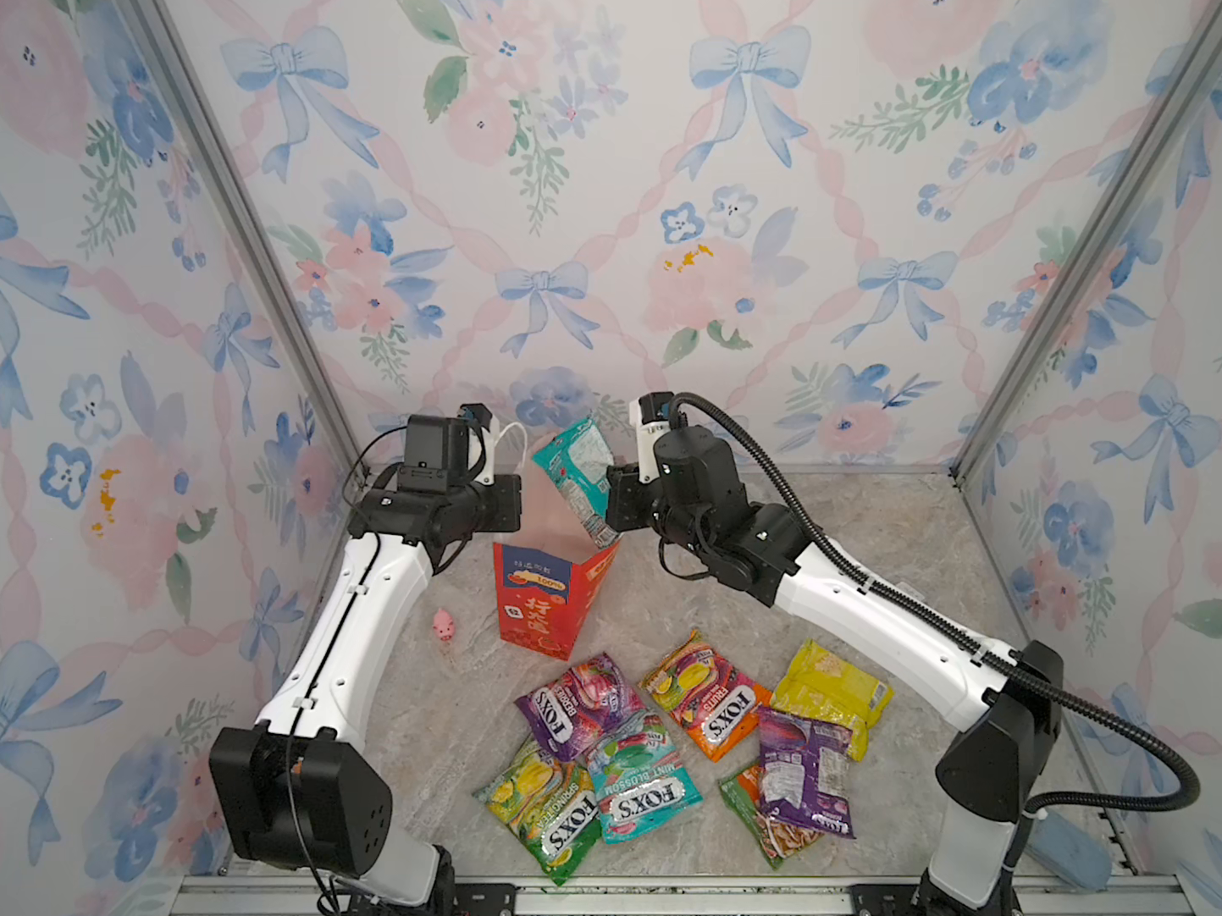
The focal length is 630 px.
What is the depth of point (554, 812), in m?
0.805
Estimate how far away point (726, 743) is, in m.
0.882
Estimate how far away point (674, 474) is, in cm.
56.8
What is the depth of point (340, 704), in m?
0.444
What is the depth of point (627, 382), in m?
1.122
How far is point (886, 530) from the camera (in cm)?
114.5
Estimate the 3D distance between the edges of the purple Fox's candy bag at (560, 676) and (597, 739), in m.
0.104
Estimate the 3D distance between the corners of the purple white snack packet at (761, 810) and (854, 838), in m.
0.120
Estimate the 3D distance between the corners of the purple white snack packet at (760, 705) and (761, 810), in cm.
14.0
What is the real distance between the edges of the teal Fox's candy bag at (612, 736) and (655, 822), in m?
0.119
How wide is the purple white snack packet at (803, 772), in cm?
11.4
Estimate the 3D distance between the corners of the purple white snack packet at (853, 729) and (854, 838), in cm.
14.1
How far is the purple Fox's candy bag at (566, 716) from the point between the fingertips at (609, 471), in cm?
34.7
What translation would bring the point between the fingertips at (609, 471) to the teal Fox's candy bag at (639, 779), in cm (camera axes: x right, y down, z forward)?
3.8, 39.5, 6.2
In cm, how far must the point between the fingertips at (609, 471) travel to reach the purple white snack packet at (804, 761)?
46.1
